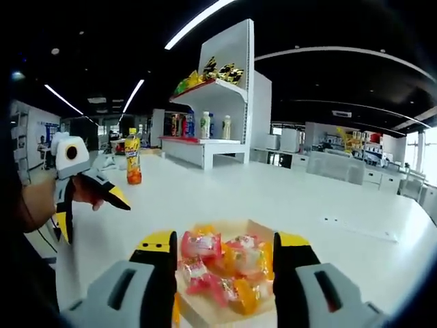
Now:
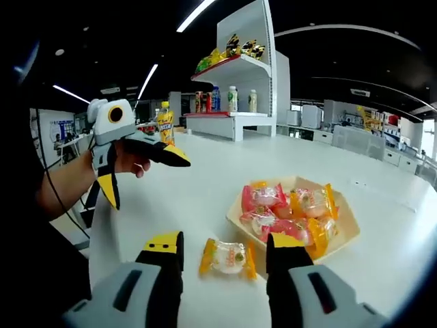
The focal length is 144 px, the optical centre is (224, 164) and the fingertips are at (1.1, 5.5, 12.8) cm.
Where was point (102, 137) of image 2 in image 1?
[62, 172]
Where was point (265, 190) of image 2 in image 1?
[201, 240]
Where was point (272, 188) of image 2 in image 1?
[211, 238]
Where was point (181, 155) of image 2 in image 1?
[123, 199]
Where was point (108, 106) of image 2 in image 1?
[66, 144]
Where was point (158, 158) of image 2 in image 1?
[106, 198]
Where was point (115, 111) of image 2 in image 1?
[71, 149]
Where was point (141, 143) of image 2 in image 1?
[93, 181]
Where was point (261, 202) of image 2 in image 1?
[195, 252]
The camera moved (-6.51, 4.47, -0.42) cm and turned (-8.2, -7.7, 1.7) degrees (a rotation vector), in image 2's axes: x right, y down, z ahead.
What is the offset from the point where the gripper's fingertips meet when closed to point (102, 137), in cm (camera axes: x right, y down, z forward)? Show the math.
Match in image 1: (62, 172)
Lens distortion: too large to triangulate
Depth by eye ≈ 16.3 cm
Right of the camera ≈ -19.2 cm
Down from the camera ≈ -4.2 cm
From the fingertips = (right, down, depth) - fingertips = (-19.2, -4.2, 16.3) - (1.1, 5.5, 12.8) = (-20.3, -9.7, 3.5) cm
If I closed now, would that point be between the fingertips? no
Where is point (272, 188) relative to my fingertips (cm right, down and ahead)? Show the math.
Match in image 1: (211, 238)
Lens distortion: too large to triangulate
Depth by eye ≈ 20.8 cm
Right of the camera ≈ 7.3 cm
Down from the camera ≈ 3.7 cm
From the fingertips = (right, down, depth) - fingertips = (7.3, 3.7, 20.8) - (1.1, 5.5, 12.8) = (6.2, -1.8, 8.0) cm
If I closed now, would that point be between the fingertips? no
